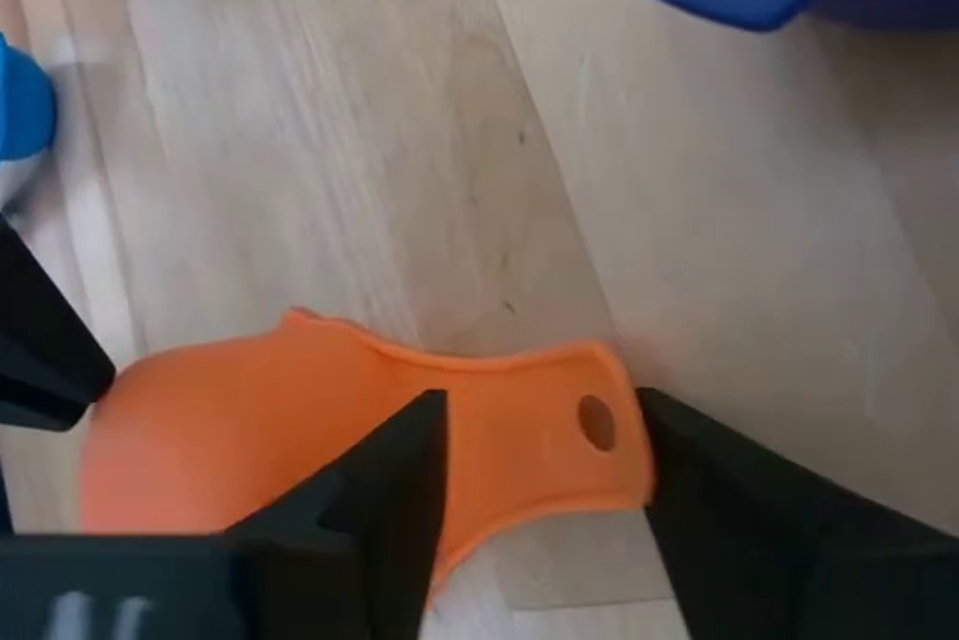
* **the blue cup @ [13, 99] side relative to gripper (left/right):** Left.
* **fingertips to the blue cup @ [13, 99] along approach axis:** 17 cm.
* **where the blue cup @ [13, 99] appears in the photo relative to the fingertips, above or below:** Above.
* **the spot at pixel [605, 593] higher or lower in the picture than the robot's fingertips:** Lower.
